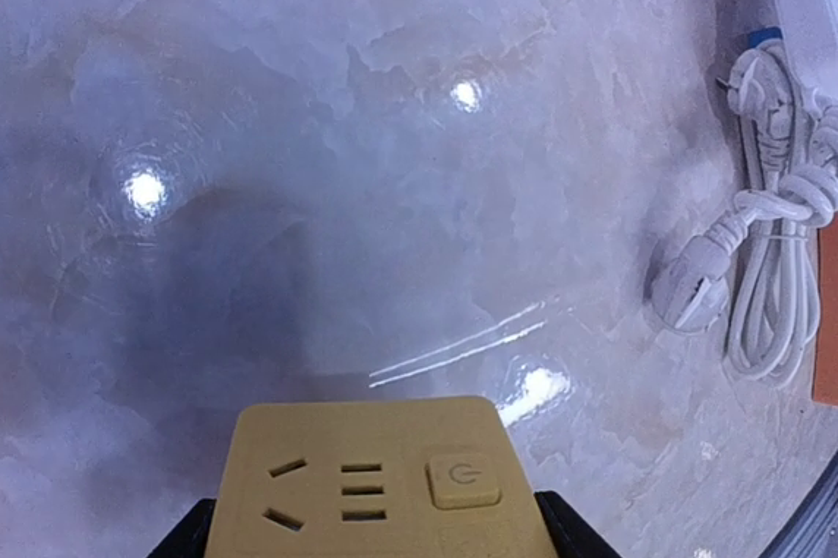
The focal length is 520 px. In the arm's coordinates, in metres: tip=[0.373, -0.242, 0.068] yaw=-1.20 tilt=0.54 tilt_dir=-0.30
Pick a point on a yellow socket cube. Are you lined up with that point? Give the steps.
Yellow socket cube: pixel (377, 522)
Where the gripper would land: (307, 429)
Gap right in the image ≈ -0.006 m, ignoring height (the point only appears right of the landing spot because of the viewpoint)
Gap up in the image ≈ 0.011 m, ignoring height (the point only appears below the landing spot because of the viewpoint)
Image right, in the arm's axes = (cos(yaw), sin(yaw)) = (cos(-1.20), sin(-1.20)) = (0.362, -0.932)
Image up, in the arm's axes = (-sin(yaw), cos(yaw)) = (0.932, 0.362)
Move = gap right × image right + gap up × image up = -0.006 × (0.362, -0.932) + 0.011 × (0.932, 0.362) = (0.008, 0.010) m
Goal = tip + move = (0.373, -0.242) + (0.008, 0.010) = (0.381, -0.232) m
Distance to move = √(0.008² + 0.010²) = 0.013 m
Lined up (within 0.02 m)? 0.013 < 0.02, so yes
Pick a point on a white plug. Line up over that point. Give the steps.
White plug: pixel (692, 287)
Where the gripper would land: (307, 429)
Gap right in the image ≈ 0.140 m
Gap up in the image ≈ 0.037 m
Image right, in the arm's axes = (cos(yaw), sin(yaw)) = (cos(-1.20), sin(-1.20)) = (0.362, -0.932)
Image up, in the arm's axes = (-sin(yaw), cos(yaw)) = (0.932, 0.362)
Move = gap right × image right + gap up × image up = 0.140 × (0.362, -0.932) + 0.037 × (0.932, 0.362) = (0.085, -0.117) m
Goal = tip + move = (0.373, -0.242) + (0.085, -0.117) = (0.458, -0.359) m
Distance to move = √(0.085² + (-0.117)²) = 0.145 m
Lined up to begin with (within 0.02 m)? 0.145 ≥ 0.02, so no
